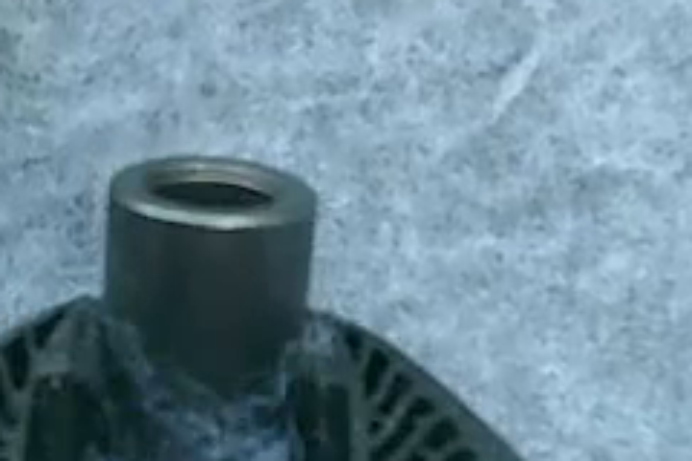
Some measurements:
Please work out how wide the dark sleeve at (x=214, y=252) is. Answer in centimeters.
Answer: Looks like 1.8 centimeters.
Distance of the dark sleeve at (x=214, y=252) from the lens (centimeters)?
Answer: The camera is 10.8 centimeters from the dark sleeve at (x=214, y=252).
